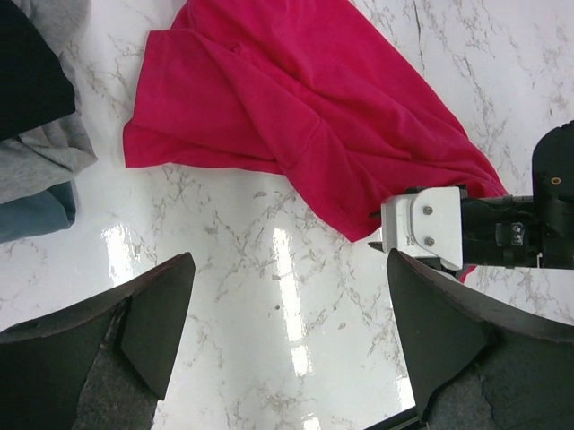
does the red cloth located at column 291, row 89 fall within 50cm of gripper tips
Write 1 for yes and 0 for no. 1
